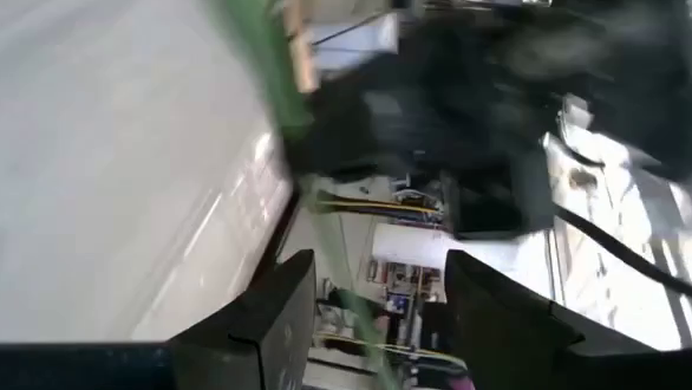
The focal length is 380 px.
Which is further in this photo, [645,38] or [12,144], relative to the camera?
[12,144]

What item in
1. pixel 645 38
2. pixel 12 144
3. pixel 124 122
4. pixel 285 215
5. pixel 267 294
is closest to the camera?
pixel 267 294

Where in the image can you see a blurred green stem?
[279, 83]

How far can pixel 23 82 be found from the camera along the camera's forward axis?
0.23m

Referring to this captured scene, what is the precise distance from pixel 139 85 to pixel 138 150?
5.4 cm

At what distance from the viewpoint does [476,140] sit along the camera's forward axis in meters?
0.16

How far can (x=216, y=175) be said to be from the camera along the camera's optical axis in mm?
440

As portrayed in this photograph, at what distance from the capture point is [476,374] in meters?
0.08

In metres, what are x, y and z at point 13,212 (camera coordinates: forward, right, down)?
(0.228, -0.203, 0.011)

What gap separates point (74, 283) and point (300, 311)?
27.2cm

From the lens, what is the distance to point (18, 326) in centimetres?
23.7

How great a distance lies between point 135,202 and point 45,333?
11.5 cm

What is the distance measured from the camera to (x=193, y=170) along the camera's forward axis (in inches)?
15.65

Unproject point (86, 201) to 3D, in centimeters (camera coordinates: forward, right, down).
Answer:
(27.7, -19.2, 0.5)

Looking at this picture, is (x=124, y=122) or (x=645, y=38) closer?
(x=645, y=38)

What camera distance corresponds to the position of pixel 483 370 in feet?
0.26

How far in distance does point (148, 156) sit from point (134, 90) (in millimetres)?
57

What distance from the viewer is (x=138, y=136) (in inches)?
12.58
